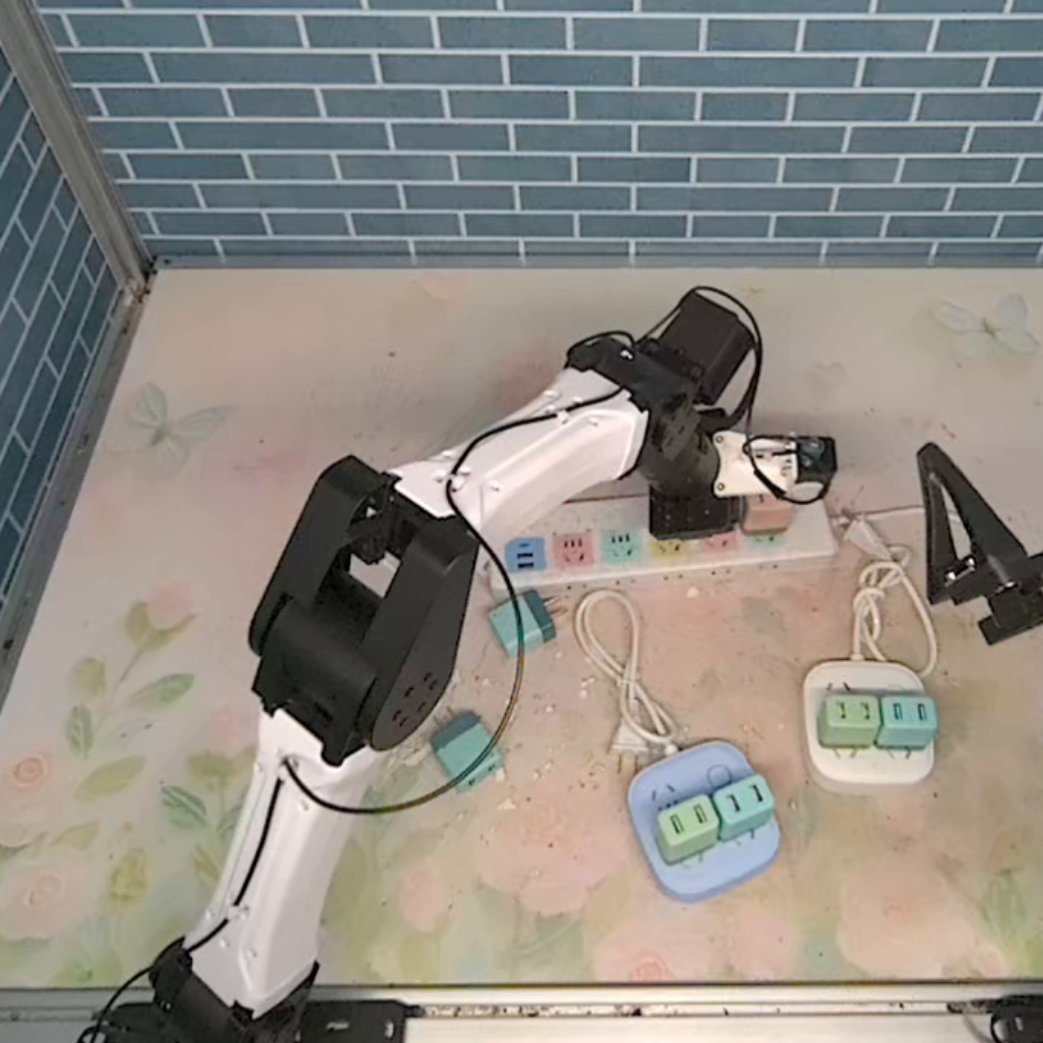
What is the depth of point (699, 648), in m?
0.951
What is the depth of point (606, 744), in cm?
89.0
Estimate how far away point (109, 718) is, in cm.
90.7
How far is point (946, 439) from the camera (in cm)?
109.5
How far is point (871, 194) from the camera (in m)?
1.195
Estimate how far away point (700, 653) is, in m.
0.948
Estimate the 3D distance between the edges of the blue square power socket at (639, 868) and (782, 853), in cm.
10.5
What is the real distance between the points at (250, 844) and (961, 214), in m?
0.938
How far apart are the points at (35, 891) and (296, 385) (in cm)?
48.6
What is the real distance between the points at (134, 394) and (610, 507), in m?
0.507
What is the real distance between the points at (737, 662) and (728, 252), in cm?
50.3
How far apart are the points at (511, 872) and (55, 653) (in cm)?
43.7
